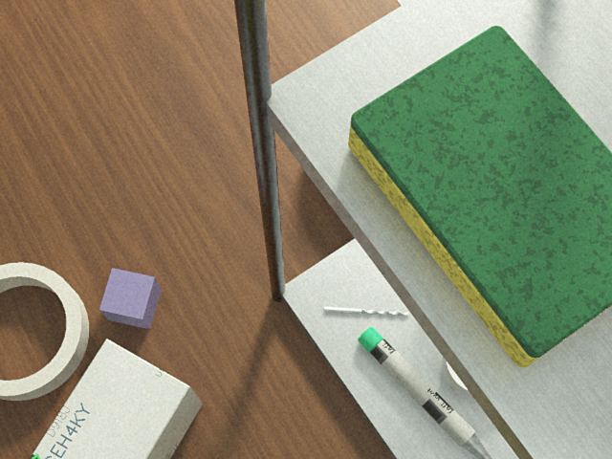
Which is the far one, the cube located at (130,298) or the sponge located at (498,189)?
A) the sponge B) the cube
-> B)
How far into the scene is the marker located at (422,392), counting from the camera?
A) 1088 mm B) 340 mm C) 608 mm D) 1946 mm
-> C)
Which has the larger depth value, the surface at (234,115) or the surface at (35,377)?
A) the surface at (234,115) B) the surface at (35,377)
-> A)
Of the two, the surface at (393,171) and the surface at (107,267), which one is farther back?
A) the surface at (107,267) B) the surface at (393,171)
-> A)
